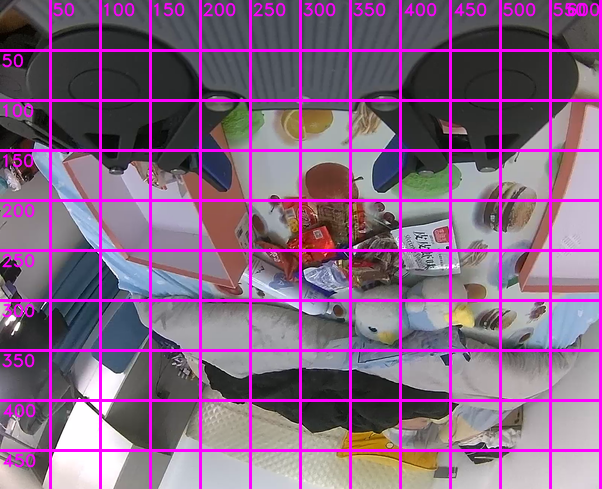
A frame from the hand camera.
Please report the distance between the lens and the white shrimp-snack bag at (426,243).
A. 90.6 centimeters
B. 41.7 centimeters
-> B. 41.7 centimeters
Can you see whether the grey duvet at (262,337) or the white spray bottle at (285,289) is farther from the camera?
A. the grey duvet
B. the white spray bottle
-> A. the grey duvet
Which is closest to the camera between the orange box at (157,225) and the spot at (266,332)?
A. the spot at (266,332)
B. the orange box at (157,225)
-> B. the orange box at (157,225)
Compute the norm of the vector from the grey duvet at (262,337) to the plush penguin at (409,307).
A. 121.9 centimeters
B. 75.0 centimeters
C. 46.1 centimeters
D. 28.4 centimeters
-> C. 46.1 centimeters
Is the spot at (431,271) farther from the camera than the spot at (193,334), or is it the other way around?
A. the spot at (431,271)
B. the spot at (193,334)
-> B. the spot at (193,334)
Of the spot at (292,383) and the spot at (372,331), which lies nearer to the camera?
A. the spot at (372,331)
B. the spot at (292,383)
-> A. the spot at (372,331)
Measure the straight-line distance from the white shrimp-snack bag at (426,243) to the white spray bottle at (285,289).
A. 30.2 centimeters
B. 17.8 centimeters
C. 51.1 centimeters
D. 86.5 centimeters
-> A. 30.2 centimeters
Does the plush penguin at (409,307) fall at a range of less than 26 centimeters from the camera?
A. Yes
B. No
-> B. No
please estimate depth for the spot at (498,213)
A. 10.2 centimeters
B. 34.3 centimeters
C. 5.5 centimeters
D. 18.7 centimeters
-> B. 34.3 centimeters
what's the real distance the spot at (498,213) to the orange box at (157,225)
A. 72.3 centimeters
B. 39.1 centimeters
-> A. 72.3 centimeters
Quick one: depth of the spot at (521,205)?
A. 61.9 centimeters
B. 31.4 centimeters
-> B. 31.4 centimeters
